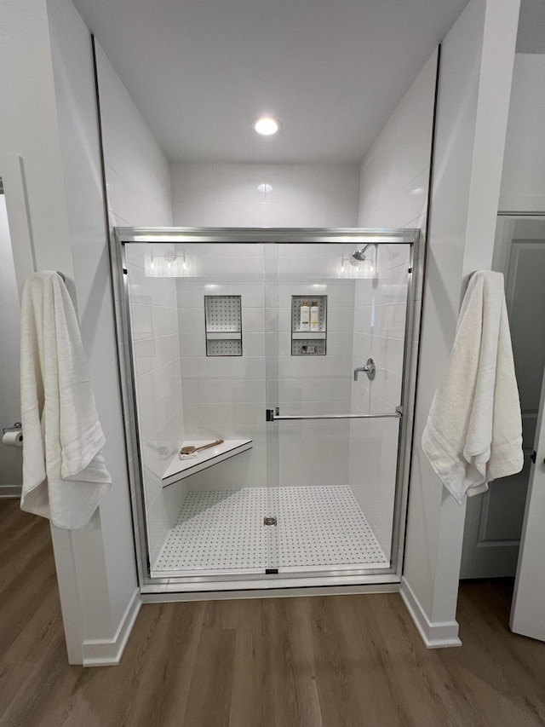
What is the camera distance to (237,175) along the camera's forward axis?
2.18 m

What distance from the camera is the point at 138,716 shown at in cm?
107

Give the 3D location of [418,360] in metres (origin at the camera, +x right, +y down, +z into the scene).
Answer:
(0.73, -0.02, 1.42)

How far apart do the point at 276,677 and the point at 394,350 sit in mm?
1599

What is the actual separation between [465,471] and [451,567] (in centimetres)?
49

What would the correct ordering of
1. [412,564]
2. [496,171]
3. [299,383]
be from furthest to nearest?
[299,383], [412,564], [496,171]

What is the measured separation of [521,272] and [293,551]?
2.01 meters

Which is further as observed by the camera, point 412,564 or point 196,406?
point 196,406

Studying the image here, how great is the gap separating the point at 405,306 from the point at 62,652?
2.30m

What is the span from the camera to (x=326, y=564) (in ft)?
5.50

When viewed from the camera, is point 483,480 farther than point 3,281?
No

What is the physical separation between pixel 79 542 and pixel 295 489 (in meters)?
1.52

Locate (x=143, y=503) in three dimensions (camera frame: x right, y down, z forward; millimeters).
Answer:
(-701, 759, 1546)

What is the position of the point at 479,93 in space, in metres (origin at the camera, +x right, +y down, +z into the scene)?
(0.73, -0.96, 1.01)

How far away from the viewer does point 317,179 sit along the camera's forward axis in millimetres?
2209

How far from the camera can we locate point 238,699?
3.66 feet

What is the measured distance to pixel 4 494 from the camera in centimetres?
235

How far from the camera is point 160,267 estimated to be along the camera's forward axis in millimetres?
1764

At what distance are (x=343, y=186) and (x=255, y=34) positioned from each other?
1241mm

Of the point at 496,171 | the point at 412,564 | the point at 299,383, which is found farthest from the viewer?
the point at 299,383

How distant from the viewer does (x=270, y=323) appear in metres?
1.85

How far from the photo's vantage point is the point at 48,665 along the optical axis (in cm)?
123

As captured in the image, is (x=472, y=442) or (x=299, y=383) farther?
(x=299, y=383)
